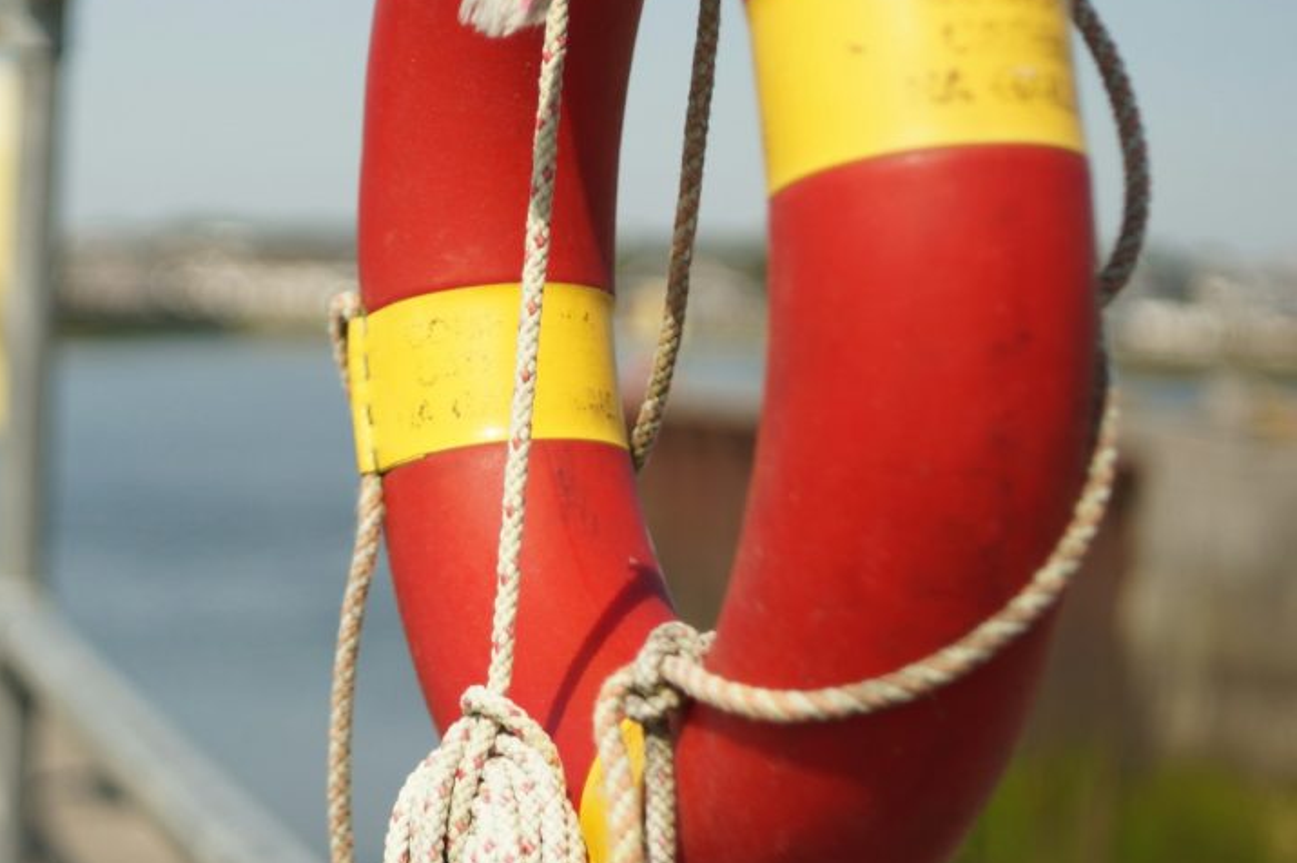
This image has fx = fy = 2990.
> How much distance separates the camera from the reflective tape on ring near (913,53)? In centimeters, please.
99.3
